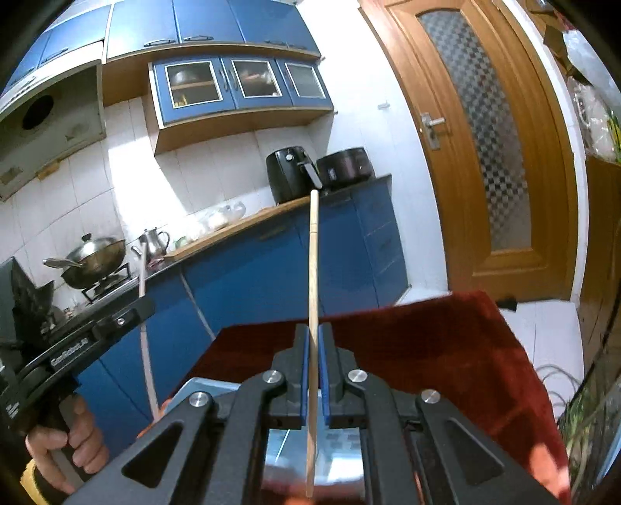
Q: Distance of the point at (417, 156) from camera < 21 inches?
A: no
Q: Depth comparison between the point at (372, 174) and the point at (472, 241): which is farther?
A: point at (372, 174)
Q: Compare the point at (354, 156) with the point at (422, 131): which one is closer to the camera?
A: point at (422, 131)
Q: Estimate depth: the point at (202, 100). Measure in inches. Just the number.
A: 30.8
Q: the depth at the point at (507, 218) in inches? Just the number.
A: 33.1
